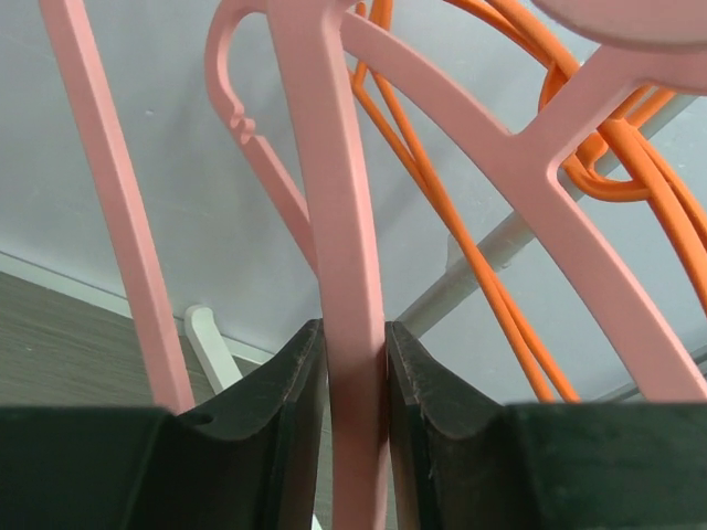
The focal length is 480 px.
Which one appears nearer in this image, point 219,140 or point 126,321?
point 219,140

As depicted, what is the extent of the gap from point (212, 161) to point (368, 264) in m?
0.360

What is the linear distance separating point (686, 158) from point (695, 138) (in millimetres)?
19

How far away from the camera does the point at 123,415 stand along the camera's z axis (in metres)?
0.034

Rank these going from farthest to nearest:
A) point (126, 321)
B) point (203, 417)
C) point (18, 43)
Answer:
point (126, 321), point (18, 43), point (203, 417)

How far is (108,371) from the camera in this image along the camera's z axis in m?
0.487

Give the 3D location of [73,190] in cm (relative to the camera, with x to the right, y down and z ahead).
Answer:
(-26.7, -7.1, 45.9)

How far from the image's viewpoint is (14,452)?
0.032 m

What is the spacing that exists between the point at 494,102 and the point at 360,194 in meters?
0.332

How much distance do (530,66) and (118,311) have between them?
1.581ft

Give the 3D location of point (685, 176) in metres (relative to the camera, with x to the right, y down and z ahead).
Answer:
(0.305, -0.082, 0.430)

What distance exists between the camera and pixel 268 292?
55.9 centimetres

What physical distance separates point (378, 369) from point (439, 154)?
336 millimetres

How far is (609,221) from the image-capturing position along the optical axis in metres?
0.480

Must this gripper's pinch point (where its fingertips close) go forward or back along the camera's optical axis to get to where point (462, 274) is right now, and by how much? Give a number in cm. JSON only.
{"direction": "forward", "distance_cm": 16.0}

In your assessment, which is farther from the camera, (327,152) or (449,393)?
(327,152)

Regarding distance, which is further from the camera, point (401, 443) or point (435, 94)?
point (435, 94)

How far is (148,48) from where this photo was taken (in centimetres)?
37.1

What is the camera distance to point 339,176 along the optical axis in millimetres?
117

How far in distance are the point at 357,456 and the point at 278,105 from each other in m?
0.341

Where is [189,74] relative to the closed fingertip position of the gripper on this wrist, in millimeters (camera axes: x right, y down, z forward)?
(-131, -173, 237)

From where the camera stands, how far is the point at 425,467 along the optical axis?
6.1cm

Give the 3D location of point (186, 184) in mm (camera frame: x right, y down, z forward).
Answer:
(-159, -76, 457)

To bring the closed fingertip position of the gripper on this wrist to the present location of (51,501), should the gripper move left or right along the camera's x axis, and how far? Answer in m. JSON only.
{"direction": "left", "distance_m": 0.019}

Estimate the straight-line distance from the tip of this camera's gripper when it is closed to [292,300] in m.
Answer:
0.428

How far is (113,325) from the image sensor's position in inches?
20.54

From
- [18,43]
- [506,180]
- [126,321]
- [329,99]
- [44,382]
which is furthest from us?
[126,321]
